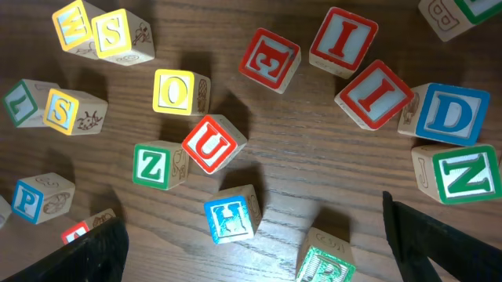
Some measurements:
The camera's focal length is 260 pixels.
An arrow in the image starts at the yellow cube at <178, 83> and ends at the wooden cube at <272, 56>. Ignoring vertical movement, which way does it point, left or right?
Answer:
Right
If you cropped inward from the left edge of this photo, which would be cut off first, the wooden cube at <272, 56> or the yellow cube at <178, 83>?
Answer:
The yellow cube
